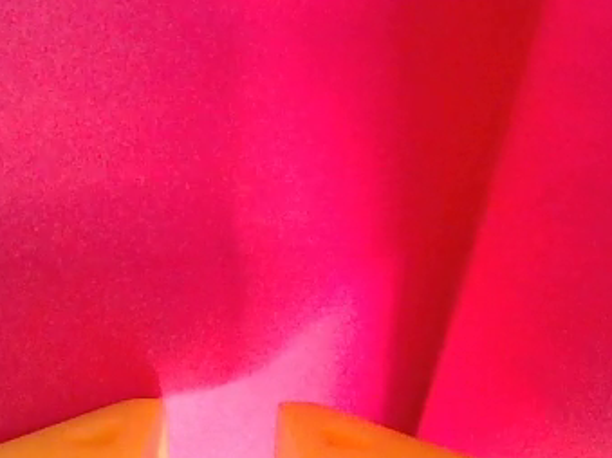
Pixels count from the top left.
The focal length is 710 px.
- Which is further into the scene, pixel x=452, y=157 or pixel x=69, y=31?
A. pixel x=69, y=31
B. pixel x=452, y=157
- B. pixel x=452, y=157
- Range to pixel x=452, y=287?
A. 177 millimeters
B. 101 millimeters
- B. 101 millimeters
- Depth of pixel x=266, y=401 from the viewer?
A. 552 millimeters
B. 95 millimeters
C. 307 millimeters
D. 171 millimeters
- B. 95 millimeters
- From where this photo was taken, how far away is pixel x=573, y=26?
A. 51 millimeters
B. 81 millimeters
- B. 81 millimeters
